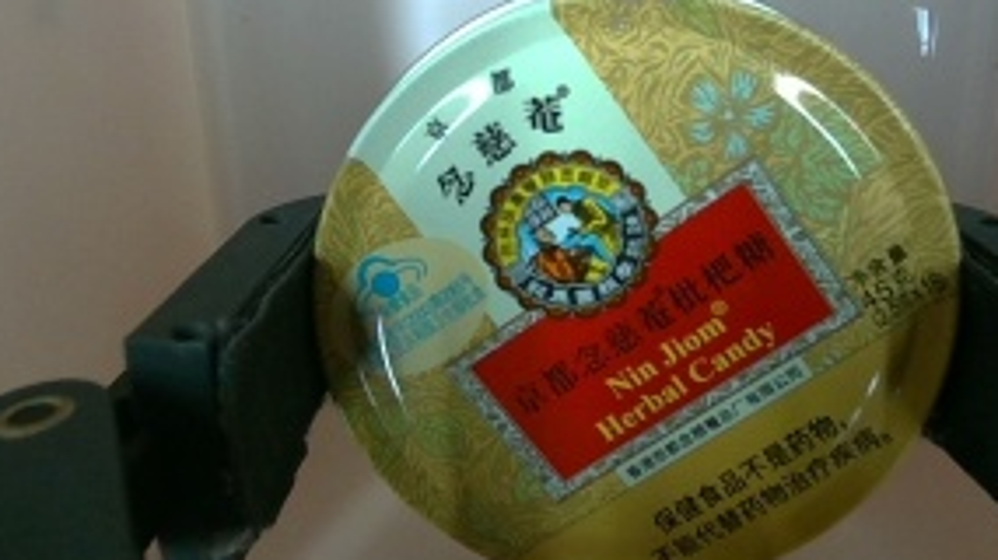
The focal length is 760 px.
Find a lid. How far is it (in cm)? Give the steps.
Location: (639, 236)
Opposite edges: (320, 283), (954, 283)
Size in pixels = 954 - 320 = 634 px
Physical size ≈ 6.1 cm
Depth = focal length × physical size / size in pixels = 760 × 6.1 / 634 = 7.3 cm
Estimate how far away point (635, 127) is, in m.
0.068
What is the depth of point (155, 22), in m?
0.135
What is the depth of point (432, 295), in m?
0.073
